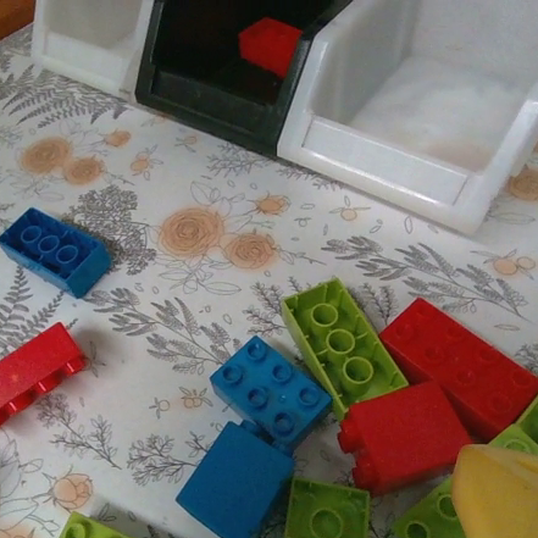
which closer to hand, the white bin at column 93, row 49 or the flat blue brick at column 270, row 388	flat blue brick
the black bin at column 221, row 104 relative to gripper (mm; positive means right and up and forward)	7, 52, 260
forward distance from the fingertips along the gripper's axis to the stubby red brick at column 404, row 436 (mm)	74
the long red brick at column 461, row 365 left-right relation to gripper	right
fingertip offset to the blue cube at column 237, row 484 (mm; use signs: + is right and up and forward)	9, -73, 65
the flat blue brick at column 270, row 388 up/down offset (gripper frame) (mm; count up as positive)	-60
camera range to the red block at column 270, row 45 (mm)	368
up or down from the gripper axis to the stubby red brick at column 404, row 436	down
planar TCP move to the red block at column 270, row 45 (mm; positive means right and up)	47, 90
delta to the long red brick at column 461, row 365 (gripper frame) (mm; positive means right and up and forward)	110, -46, 106
